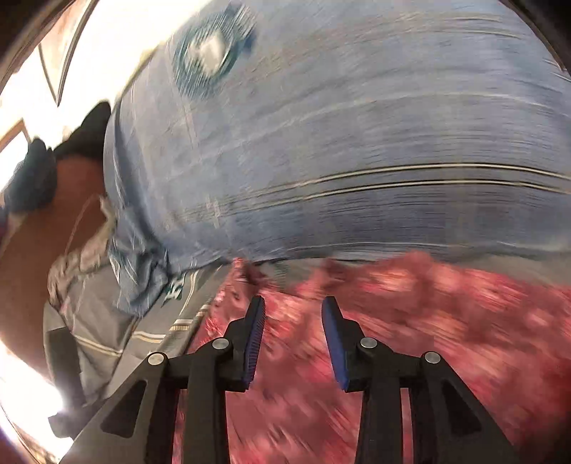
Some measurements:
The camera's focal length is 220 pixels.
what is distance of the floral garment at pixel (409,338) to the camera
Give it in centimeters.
Approx. 14.3 centimeters.

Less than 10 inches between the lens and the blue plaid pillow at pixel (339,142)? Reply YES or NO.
YES.

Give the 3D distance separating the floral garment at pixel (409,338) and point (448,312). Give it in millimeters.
Approx. 44 millimeters.

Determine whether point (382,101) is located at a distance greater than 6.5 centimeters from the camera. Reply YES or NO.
YES.

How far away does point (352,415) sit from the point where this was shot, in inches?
Approx. 4.6 inches.

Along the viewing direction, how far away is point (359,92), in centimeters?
Approx. 15.6 centimeters.

